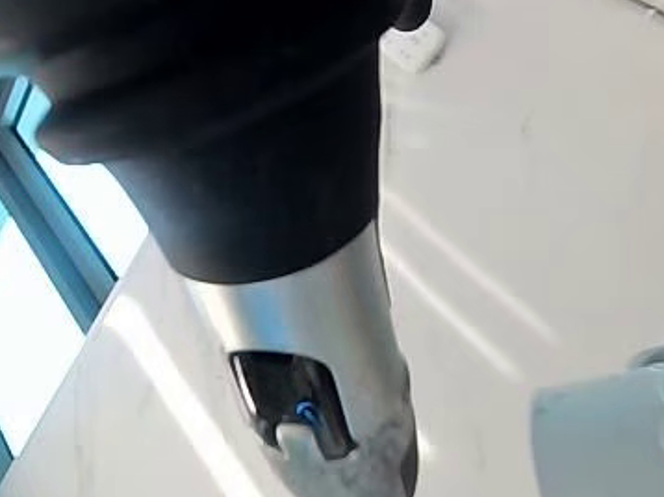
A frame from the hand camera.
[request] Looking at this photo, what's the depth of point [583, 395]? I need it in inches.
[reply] I'd estimate 6.4 in.
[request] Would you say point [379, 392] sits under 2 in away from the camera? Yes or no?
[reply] No.
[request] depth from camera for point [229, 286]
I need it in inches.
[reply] Point [229, 286] sits about 2.5 in away.
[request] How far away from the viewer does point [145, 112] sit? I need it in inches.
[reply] Roughly 1.9 in from the viewpoint.
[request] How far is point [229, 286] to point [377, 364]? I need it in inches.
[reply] 1.0 in or so.
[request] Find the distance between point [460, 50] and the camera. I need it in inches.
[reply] I'd say 28.3 in.
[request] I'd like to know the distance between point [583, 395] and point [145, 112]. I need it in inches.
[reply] 5.9 in or so.
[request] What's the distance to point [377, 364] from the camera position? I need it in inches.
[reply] The depth is 3.1 in.
